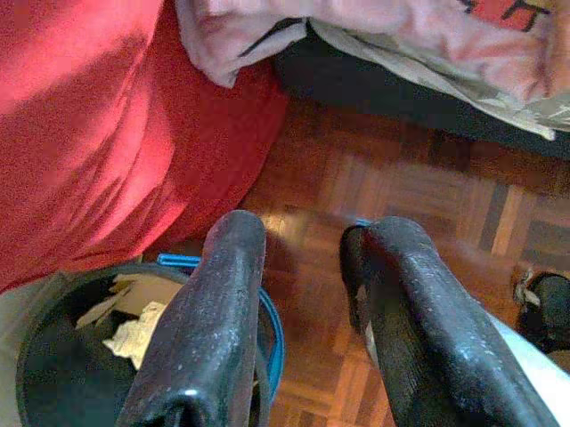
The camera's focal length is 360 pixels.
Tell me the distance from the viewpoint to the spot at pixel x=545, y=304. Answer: 23.8 inches.
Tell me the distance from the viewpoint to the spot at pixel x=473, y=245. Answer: 24.9 inches.
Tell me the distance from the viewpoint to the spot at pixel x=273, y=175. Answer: 25.9 inches.
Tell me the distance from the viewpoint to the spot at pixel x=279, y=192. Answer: 25.9 inches.
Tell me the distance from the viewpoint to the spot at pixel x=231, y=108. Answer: 18.0 inches.
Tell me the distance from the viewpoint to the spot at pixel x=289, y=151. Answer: 25.7 inches.
